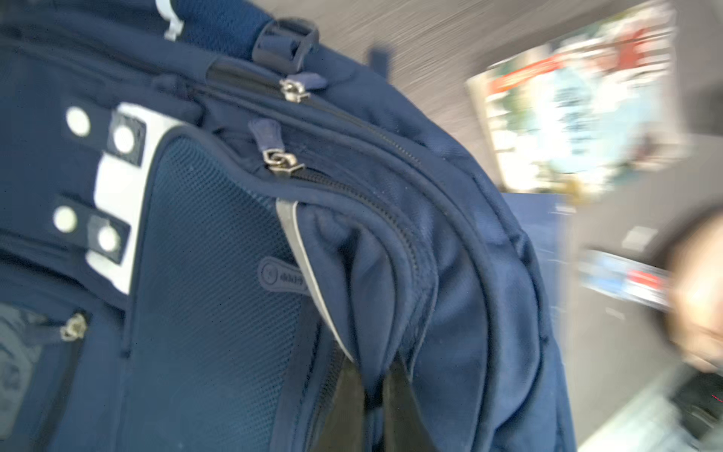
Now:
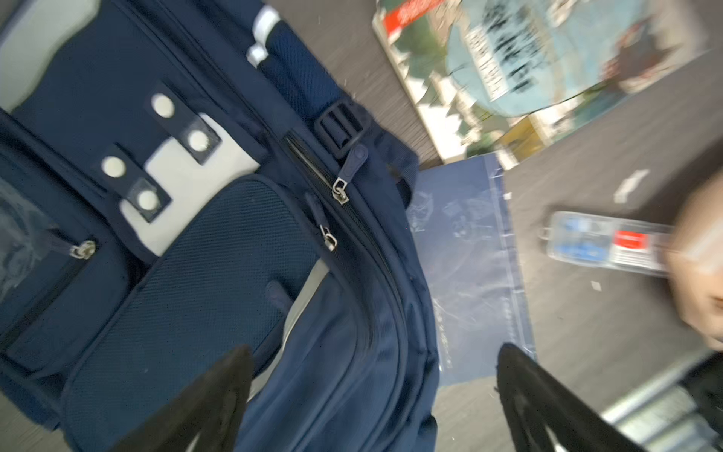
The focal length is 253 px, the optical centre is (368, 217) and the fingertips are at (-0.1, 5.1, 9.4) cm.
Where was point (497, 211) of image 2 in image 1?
[555, 241]
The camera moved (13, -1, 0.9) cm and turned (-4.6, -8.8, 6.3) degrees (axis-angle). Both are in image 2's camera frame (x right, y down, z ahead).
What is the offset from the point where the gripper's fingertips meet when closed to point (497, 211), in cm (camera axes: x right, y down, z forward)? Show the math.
Match in image 1: (555, 241)
Lens distortion: small
Corrected for the turn = (555, 241) rotated by (4.6, 8.8, -6.3) degrees = (624, 197)
Parallax in x = 624 - 497 = 127 px
Pixels from centre = 624 - 368 = 256 px
Depth = (focal length * move right - pixels from centre * move ahead) / parallax = (253 * 13 - 256 * 0.9) / 127 = (3289 - 230.4) / 127 = 3058.6 / 127 = 24.1 cm
Right of the camera = (x - centre x) * depth / focal length = (497 - 368) * 24.1 / 253 = 12.3 cm
Down from the camera = (y - centre y) * depth / focal length = (211 - 217) * 24.1 / 253 = -0.6 cm
From the fingertips = (right, down, depth) - fingertips = (12.3, -0.6, 24.1) - (-0.1, 5.1, 9.4) = (12.4, -5.7, 14.7) cm
Between the fingers? no
